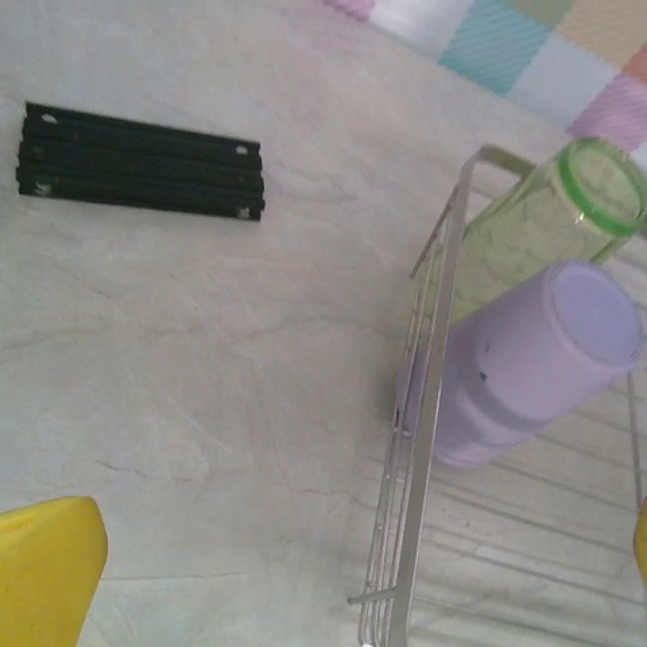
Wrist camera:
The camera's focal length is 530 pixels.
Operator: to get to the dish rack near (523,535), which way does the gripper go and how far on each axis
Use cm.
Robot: 10.7 cm right, 21.1 cm down, 18.9 cm forward
